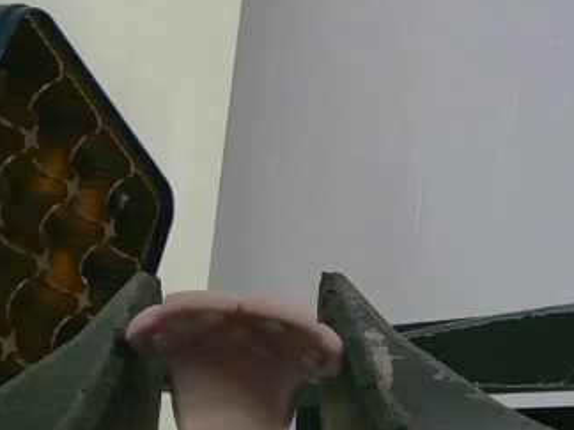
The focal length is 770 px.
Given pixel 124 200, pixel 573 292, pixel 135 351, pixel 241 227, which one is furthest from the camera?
pixel 241 227

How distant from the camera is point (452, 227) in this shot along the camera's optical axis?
2.323 ft

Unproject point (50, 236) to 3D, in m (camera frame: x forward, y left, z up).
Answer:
(0.398, 0.125, -0.011)

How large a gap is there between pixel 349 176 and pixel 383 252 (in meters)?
0.081

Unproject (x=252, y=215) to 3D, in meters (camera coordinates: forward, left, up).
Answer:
(0.765, 0.035, 0.001)

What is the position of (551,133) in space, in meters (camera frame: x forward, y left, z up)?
(0.695, -0.236, 0.074)

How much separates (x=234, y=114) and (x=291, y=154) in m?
0.077

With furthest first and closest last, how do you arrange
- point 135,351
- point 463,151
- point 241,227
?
1. point 241,227
2. point 463,151
3. point 135,351

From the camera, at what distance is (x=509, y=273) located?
0.688m

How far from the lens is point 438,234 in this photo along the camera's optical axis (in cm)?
71.1

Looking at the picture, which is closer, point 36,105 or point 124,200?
point 36,105

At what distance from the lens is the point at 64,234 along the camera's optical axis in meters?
0.404

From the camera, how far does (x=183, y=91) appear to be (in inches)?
23.64

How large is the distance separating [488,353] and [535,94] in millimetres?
550

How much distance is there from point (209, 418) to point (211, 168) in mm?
532

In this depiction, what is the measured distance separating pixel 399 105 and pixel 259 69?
0.151 metres

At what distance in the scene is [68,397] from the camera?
0.086 metres

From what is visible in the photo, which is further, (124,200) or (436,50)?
(436,50)

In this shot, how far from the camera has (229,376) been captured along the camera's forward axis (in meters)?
0.132

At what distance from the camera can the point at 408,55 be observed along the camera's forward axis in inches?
29.28

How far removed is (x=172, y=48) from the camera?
1.913 feet

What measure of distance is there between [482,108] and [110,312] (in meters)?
0.642

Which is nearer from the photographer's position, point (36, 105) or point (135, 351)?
point (135, 351)
